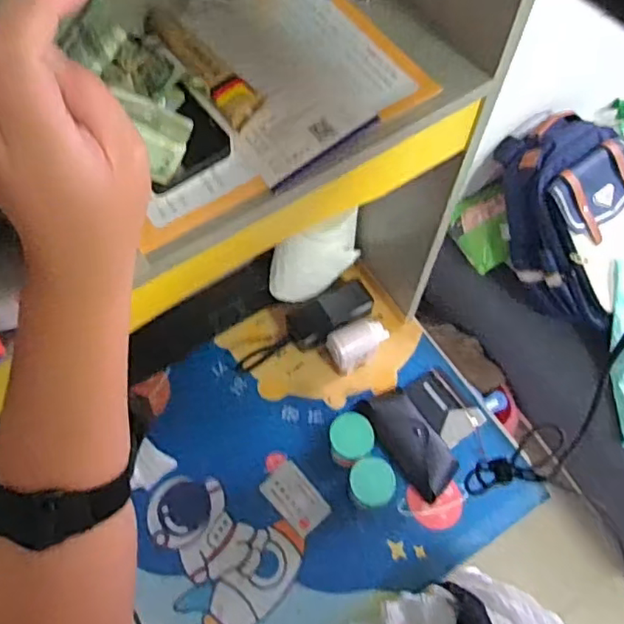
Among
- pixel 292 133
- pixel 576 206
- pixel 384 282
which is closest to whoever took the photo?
pixel 292 133

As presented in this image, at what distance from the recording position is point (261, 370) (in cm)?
88.7

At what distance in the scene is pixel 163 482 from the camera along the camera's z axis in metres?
0.821

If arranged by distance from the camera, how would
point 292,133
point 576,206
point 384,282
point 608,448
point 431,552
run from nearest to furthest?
point 292,133, point 431,552, point 384,282, point 576,206, point 608,448

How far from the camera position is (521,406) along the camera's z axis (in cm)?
141.6

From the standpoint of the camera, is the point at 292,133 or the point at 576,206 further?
the point at 576,206

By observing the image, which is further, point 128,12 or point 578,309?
point 578,309

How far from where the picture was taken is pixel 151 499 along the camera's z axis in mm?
807

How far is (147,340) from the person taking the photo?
0.858 m

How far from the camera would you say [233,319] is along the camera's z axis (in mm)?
886

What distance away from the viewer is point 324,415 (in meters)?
0.861

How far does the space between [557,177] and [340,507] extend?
73.2cm

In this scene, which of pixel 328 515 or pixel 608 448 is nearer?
pixel 328 515

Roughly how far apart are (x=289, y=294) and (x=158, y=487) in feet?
1.061

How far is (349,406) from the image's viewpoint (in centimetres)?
86.4

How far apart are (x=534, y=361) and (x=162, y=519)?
874 mm

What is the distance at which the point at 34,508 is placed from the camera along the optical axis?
0.949 feet

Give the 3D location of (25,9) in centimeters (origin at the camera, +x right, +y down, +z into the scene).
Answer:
(-9.5, -10.0, 18.4)

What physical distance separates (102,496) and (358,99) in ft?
1.048

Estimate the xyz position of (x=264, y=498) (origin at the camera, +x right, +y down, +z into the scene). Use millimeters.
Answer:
(-67, 254, 822)

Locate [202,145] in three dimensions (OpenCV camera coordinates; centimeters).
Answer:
(-8.1, -12.3, 42.1)

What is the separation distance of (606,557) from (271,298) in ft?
3.514

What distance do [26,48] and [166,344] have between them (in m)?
0.708
